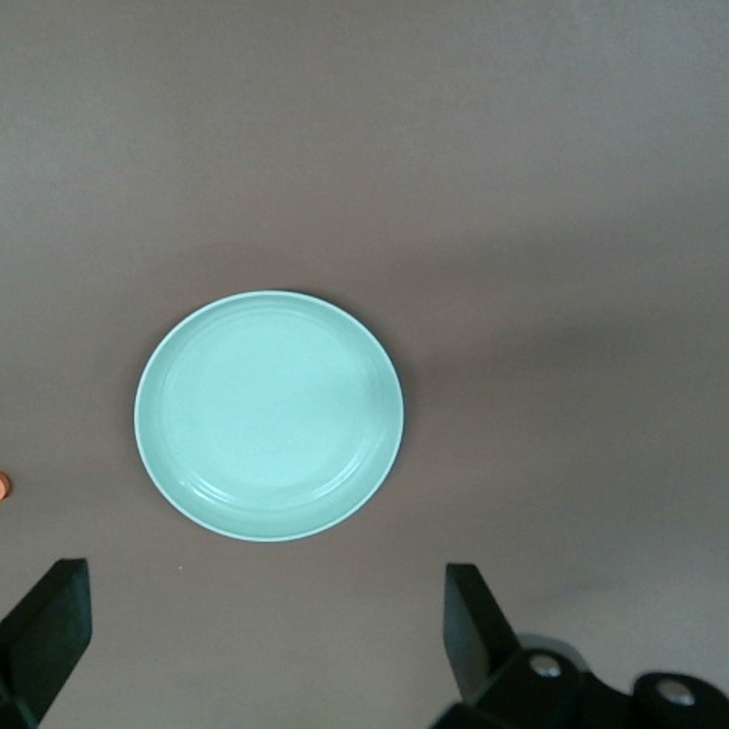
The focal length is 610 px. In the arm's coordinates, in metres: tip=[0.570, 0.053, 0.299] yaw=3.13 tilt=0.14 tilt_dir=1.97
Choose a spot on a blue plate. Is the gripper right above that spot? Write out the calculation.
Blue plate: pixel (269, 400)
Spot straight below the gripper: (271, 341)
Gap right in the picture ≈ -0.002 m
Gap up in the picture ≈ -0.047 m
Picture right, in the arm's axes = (cos(yaw), sin(yaw)) = (cos(3.13), sin(3.13)) = (-1.000, 0.012)
Picture up, in the arm's axes = (-sin(yaw), cos(yaw)) = (-0.012, -1.000)
Move = gap right · picture right + gap up · picture up = -0.002 · (-1.000, 0.012) + (-0.047) · (-0.012, -1.000) = (0.003, 0.047) m
New position = tip + move = (0.570, 0.053) + (0.003, 0.047) = (0.573, 0.100) m
Distance to move = √(0.003² + 0.047²) = 0.047 m
Lined up (within 0.02 m)? 0.047 ≥ 0.02, so no
